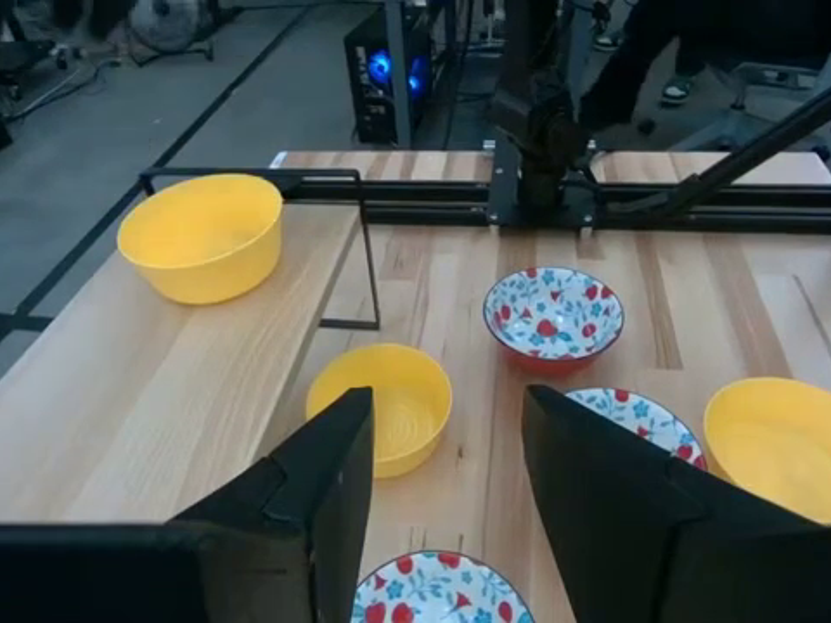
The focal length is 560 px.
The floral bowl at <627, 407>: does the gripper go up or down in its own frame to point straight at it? Down
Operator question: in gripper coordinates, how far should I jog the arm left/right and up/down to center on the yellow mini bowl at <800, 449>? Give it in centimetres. Right by 29.8 centimetres, down by 18.8 centimetres
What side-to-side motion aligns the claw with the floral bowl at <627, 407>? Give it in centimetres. Right by 16.1 centimetres
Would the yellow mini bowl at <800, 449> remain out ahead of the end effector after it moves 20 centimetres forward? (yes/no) Yes
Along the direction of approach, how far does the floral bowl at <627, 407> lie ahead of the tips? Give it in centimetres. 28.1 centimetres
